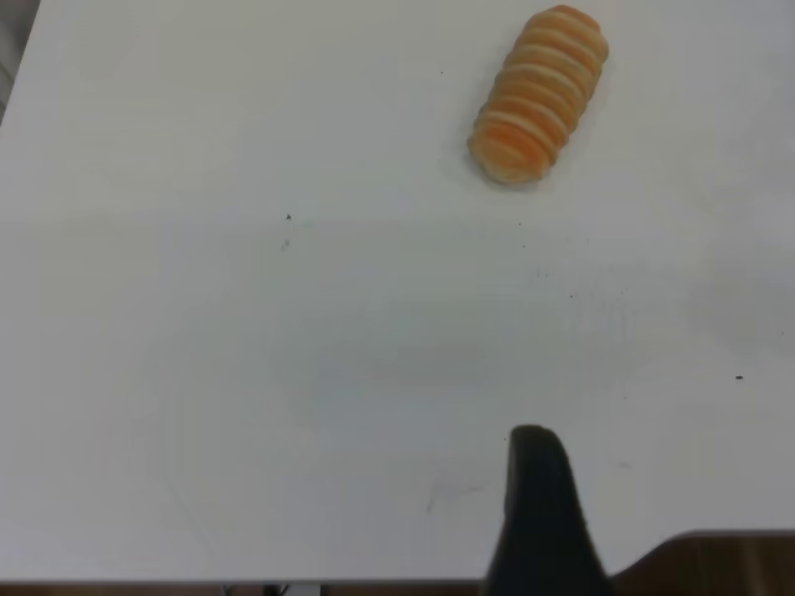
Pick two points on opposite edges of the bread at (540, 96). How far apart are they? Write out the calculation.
Actual span ~ 6.2 cm
Opposite edges: (498, 75), (579, 116)
Span in pixels = sqrt((579 - 498)**2 + (116 - 75)**2) = 91 px
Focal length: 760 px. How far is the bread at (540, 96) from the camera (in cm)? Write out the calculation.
Distance = focal length * actual span / span in pixels = 760 * 6.2 / 91 = 51.8 cm
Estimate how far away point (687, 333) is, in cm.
46.7
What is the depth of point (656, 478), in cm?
42.9
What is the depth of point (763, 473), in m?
0.43
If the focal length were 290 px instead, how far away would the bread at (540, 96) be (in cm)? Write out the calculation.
Distance = focal length * actual span / span in pixels = 290 * 6.2 / 91 = 19.8 cm
